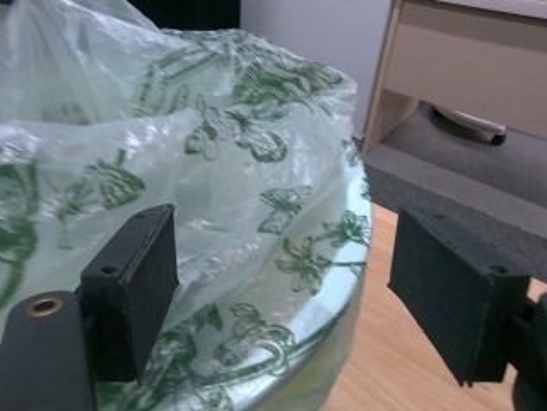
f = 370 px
Q1. what's the real distance the spot at pixel (453, 127) to the spot at pixel (546, 163)
I need it in metres. Round it. Leave out the unit.
A1. 0.4

Q2. What's the depth of the spot at pixel (460, 26) in this frame? I need it in metres. Round it. Leave out the unit.
A2. 1.3

Q3. How far is it from the spot at pixel (513, 201) over to the spot at pixel (453, 286)? I need it in metres. Round it. Leave out the unit.
A3. 1.7

Q4. For this image, determine the depth of the spot at pixel (380, 24). I need it in metres. Round it. Leave out the unit.
A4. 1.4

